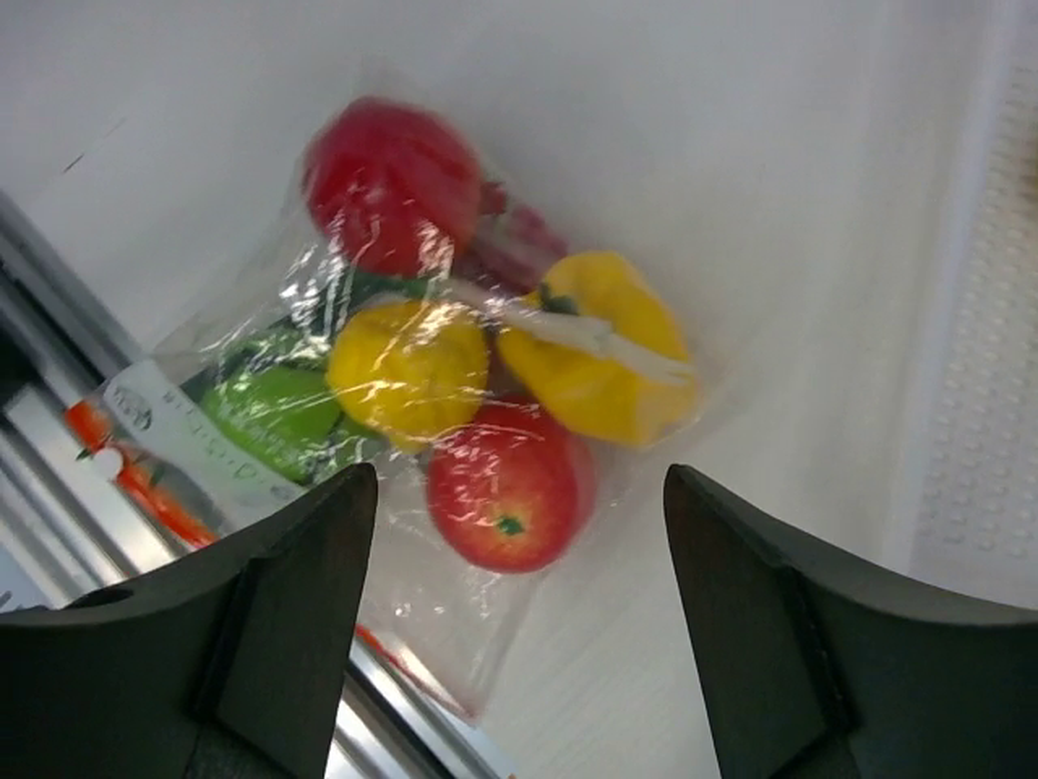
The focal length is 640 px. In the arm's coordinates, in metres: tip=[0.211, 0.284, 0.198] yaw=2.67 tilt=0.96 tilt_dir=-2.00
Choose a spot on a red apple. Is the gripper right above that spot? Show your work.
Red apple: pixel (506, 487)
Going straight down, the gripper lands at: (541, 468)
Error right in the picture ≈ -0.015 m
Error up in the picture ≈ -0.008 m
Picture right, in the arm's axes = (cos(yaw), sin(yaw)) = (cos(2.67), sin(2.67)) = (-0.891, 0.454)
Picture up, in the arm's axes = (-sin(yaw), cos(yaw)) = (-0.454, -0.891)
Move = error right × picture right + error up × picture up = -0.015 × (-0.891, 0.454) + (-0.008) × (-0.454, -0.891) = (0.017, 0.000) m
Goal = tip + move = (0.211, 0.284) + (0.017, 0.000) = (0.228, 0.284) m
Length of the move = √(0.017² + 0.000²) = 0.017 m
Lined up (within 0.02 m)? 0.017 < 0.02, so yes
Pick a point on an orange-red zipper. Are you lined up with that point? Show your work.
Orange-red zipper: pixel (130, 471)
Going straight down, the gripper lands at: (541, 468)
Error right in the picture ≈ -0.209 m
Error up in the picture ≈ -0.001 m
Picture right, in the arm's axes = (cos(yaw), sin(yaw)) = (cos(2.67), sin(2.67)) = (-0.891, 0.454)
Picture up, in the arm's axes = (-sin(yaw), cos(yaw)) = (-0.454, -0.891)
Move = error right × picture right + error up × picture up = -0.209 × (-0.891, 0.454) + (-0.001) × (-0.454, -0.891) = (0.187, -0.094) m
Goal = tip + move = (0.211, 0.284) + (0.187, -0.094) = (0.398, 0.190) m
Length of the move = √(0.187² + (-0.094)²) = 0.209 m
Lined up (within 0.02 m)? 0.209 ≥ 0.02, so no
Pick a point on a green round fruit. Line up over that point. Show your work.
Green round fruit: pixel (273, 414)
Going straight down, the gripper lands at: (541, 468)
Error right in the picture ≈ -0.113 m
Error up in the picture ≈ 0.023 m
Picture right, in the arm's axes = (cos(yaw), sin(yaw)) = (cos(2.67), sin(2.67)) = (-0.891, 0.454)
Picture up, in the arm's axes = (-sin(yaw), cos(yaw)) = (-0.454, -0.891)
Move = error right × picture right + error up × picture up = -0.113 × (-0.891, 0.454) + 0.023 × (-0.454, -0.891) = (0.090, -0.072) m
Goal = tip + move = (0.211, 0.284) + (0.090, -0.072) = (0.301, 0.212) m
Length of the move = √(0.090² + (-0.072)²) = 0.115 m
Lined up before the move (within 0.02 m)? 0.115 ≥ 0.02, so no
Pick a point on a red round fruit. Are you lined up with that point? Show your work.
Red round fruit: pixel (398, 179)
Going straight down, the gripper lands at: (541, 468)
Error right in the picture ≈ -0.055 m
Error up in the picture ≈ 0.116 m
Picture right, in the arm's axes = (cos(yaw), sin(yaw)) = (cos(2.67), sin(2.67)) = (-0.891, 0.454)
Picture up, in the arm's axes = (-sin(yaw), cos(yaw)) = (-0.454, -0.891)
Move = error right × picture right + error up × picture up = -0.055 × (-0.891, 0.454) + 0.116 × (-0.454, -0.891) = (-0.004, -0.128) m
Goal = tip + move = (0.211, 0.284) + (-0.004, -0.128) = (0.207, 0.156) m
Length of the move = √((-0.004)² + (-0.128)²) = 0.128 m
Lined up (within 0.02 m)? 0.128 ≥ 0.02, so no
